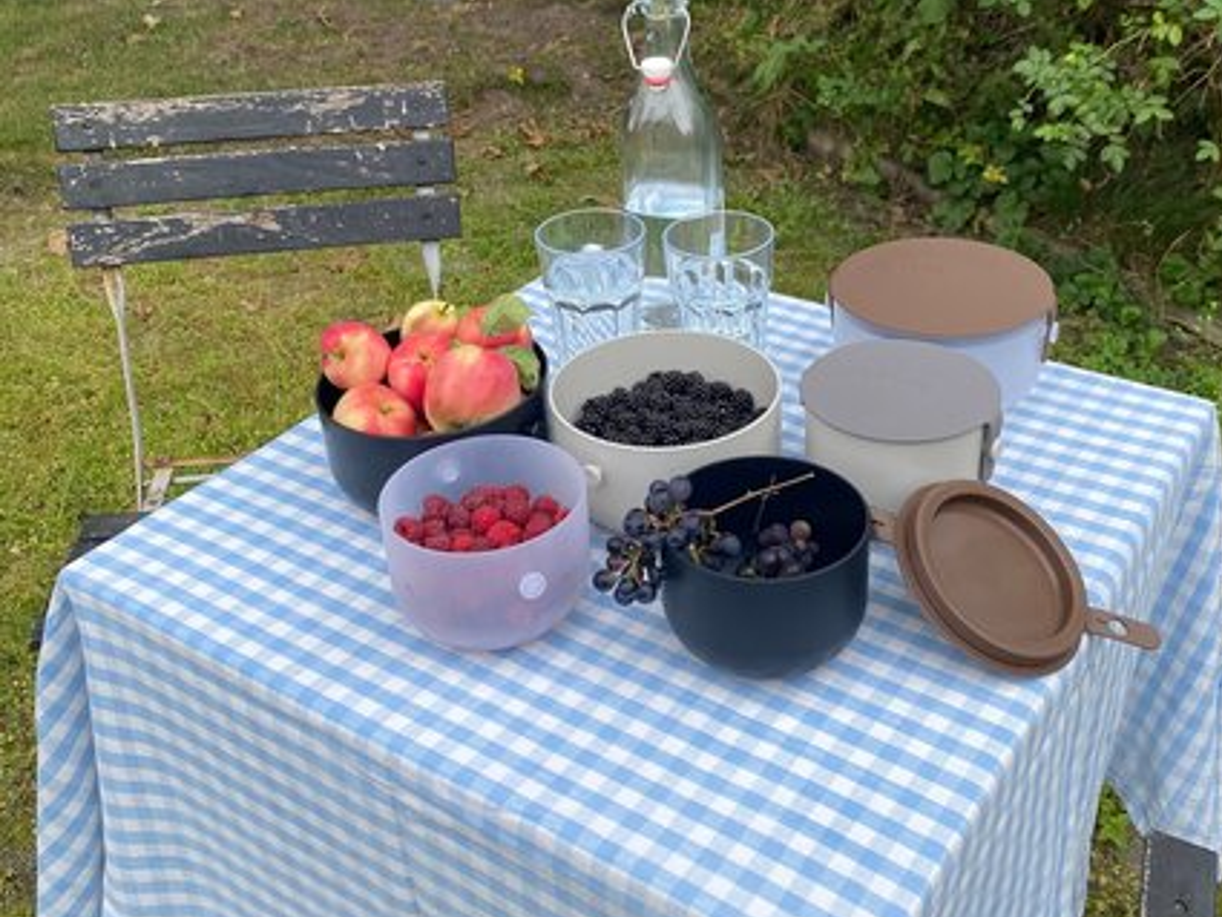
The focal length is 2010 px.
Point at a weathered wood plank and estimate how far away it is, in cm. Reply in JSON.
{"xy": [248, 116], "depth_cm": 205.8}
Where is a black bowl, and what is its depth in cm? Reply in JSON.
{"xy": [395, 449], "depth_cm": 144.4}
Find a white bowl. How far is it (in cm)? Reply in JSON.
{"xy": [668, 461], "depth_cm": 140.8}
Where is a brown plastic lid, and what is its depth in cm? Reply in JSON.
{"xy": [999, 579], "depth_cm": 137.5}
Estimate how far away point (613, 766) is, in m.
1.296
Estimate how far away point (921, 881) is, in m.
1.224
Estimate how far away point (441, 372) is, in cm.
146.0
